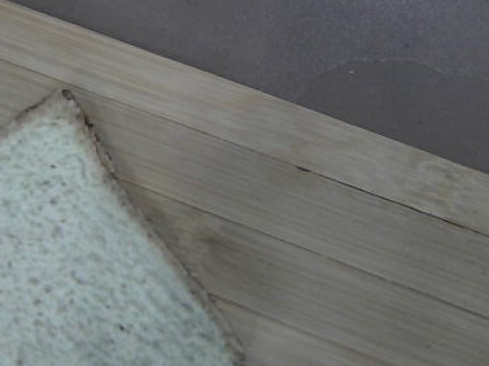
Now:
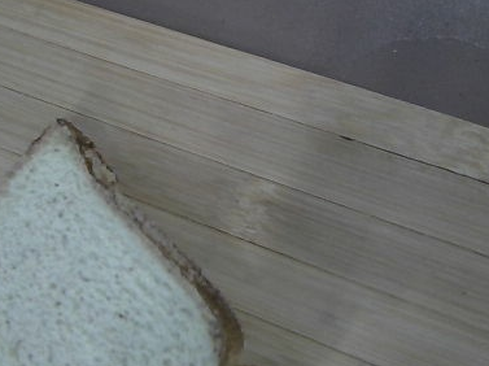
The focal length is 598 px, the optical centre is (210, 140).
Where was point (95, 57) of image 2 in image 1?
[10, 63]
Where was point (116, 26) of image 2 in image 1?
[36, 27]
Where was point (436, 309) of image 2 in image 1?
[398, 365]
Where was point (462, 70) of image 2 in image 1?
[422, 97]
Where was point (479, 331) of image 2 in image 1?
out of view
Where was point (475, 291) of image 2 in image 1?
[440, 344]
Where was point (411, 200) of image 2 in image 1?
[373, 241]
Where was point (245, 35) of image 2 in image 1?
[188, 46]
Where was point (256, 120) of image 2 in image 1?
[200, 144]
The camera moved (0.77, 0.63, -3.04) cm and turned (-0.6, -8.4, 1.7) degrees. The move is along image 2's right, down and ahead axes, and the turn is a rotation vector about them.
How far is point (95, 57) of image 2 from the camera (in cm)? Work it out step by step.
In image 1: (10, 63)
Lens distortion: small
With the camera's turn undone = (10, 63) rotated by (0.6, 8.4, -1.7) degrees = (101, 64)
Parallax in y = 64 - 57 = 7 px, too small to triangulate
Estimated depth ~ 23.3 cm
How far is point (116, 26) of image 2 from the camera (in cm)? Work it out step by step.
In image 1: (36, 27)
Lens distortion: small
With the camera's turn undone = (36, 27) rotated by (0.6, 8.4, -1.7) degrees = (124, 28)
Parallax in x = 124 - 116 = 8 px, too small to triangulate
Estimated depth ~ 23.5 cm
